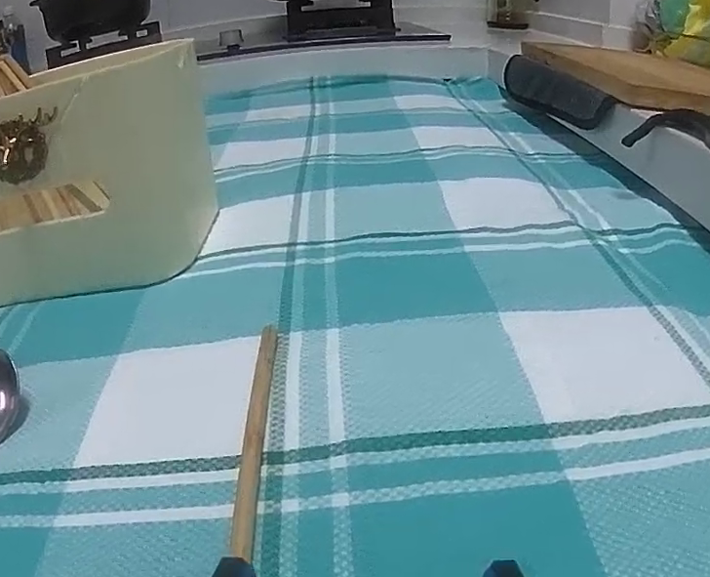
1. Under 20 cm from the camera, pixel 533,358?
no
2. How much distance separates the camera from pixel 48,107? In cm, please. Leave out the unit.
26.7
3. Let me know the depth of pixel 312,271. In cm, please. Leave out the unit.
31.6
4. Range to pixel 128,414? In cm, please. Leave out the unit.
22.4
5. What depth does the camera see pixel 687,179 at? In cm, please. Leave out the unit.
33.8
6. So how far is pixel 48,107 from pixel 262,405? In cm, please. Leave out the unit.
18.9
